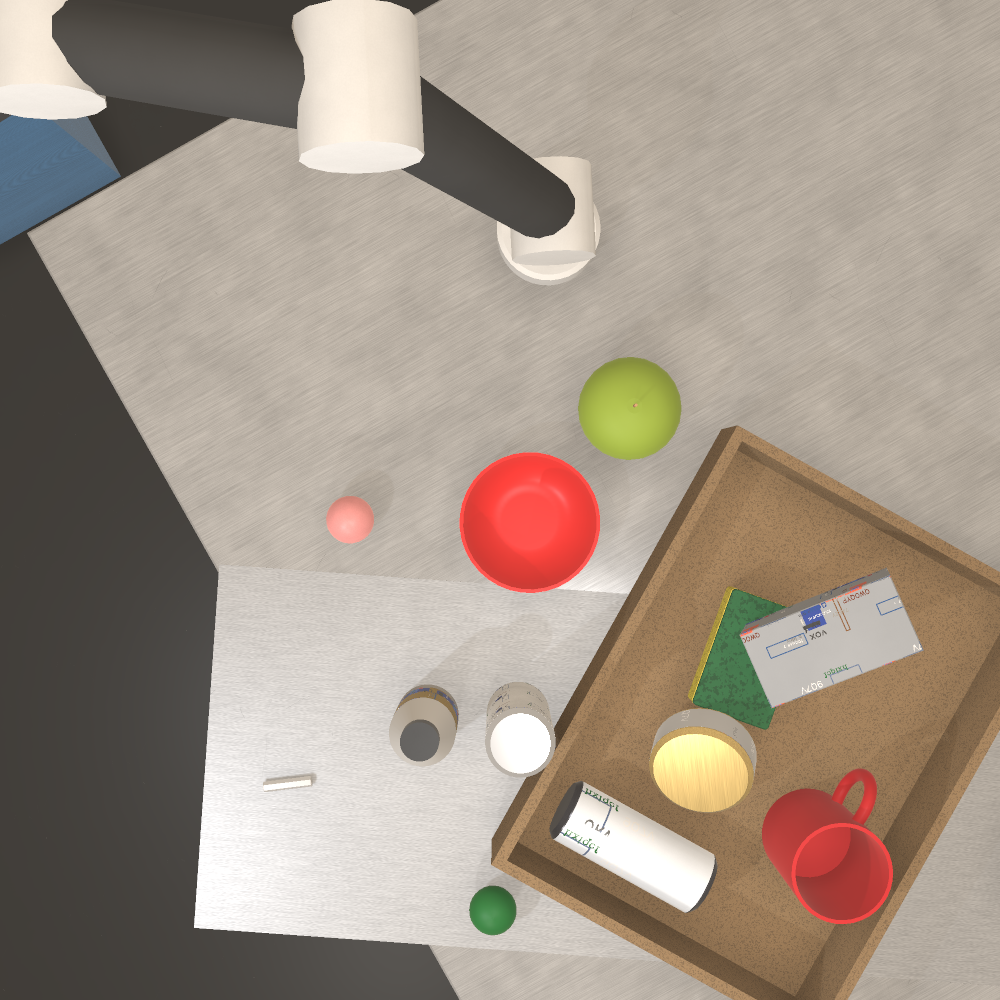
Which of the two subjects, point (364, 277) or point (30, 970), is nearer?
point (364, 277)

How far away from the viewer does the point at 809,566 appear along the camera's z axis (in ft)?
3.581

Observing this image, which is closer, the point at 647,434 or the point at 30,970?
the point at 647,434

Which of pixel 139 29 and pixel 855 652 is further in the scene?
pixel 855 652

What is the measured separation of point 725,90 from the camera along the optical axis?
1090 millimetres

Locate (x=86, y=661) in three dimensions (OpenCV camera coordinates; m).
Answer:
(-0.585, 0.229, 1.822)

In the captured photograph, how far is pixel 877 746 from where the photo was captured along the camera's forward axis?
1093mm

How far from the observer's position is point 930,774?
3.526ft

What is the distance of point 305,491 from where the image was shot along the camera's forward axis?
1094 mm

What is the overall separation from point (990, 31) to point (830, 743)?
0.619 meters

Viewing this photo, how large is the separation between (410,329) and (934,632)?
1.686ft

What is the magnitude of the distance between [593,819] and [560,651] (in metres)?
0.142

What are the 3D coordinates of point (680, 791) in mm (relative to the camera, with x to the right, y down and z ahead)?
(148, 239, 1057)

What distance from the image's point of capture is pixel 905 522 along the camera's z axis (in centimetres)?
101.9

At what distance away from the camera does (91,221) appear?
1092 millimetres

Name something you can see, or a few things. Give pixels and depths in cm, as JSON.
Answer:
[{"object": "bowl", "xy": [529, 522], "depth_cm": 109.0}, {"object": "ball", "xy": [350, 519], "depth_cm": 105.5}]

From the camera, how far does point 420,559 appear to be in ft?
3.592

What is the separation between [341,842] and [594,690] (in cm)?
26.4
